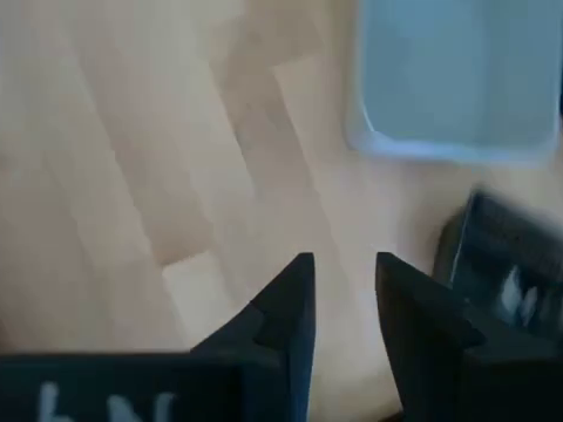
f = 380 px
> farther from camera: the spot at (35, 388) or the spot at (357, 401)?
the spot at (357, 401)
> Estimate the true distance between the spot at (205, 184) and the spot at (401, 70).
approximately 0.188 meters
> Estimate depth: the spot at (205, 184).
approximately 0.303 meters
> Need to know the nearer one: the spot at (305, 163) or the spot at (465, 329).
the spot at (465, 329)
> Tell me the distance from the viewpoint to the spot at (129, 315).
approximately 0.299 meters
